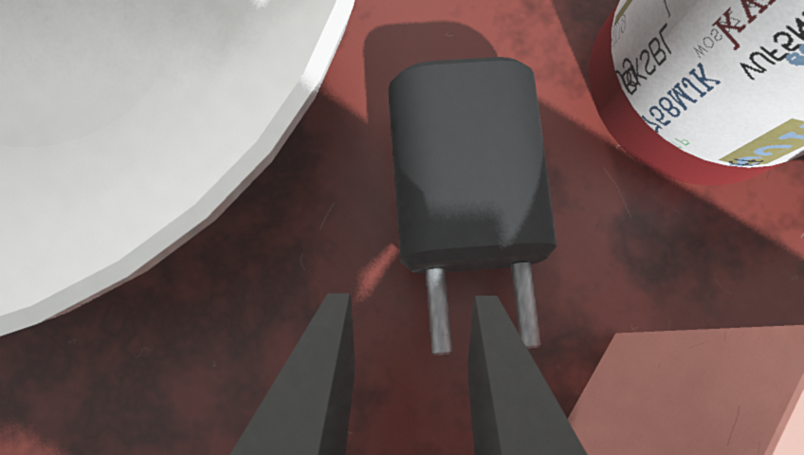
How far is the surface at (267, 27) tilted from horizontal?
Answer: 38 degrees
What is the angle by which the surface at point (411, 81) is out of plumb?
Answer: 62 degrees
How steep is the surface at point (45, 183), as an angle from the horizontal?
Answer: 4 degrees
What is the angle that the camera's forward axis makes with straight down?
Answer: 12 degrees
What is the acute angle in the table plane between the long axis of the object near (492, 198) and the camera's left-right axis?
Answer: 86 degrees
